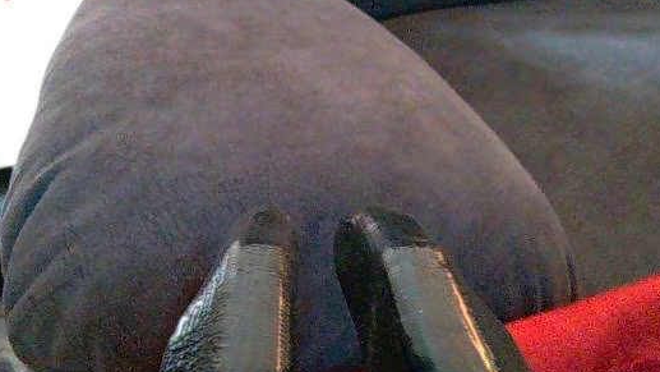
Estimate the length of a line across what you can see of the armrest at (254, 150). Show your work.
True size ≈ 22.0 cm
Endpoints: (12, 183), (481, 121)
Size in the image = √((481 - 12)² + (183 - 121)²) = 473 px
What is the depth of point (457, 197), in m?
0.20
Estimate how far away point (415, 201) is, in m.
0.19
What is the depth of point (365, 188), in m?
0.19
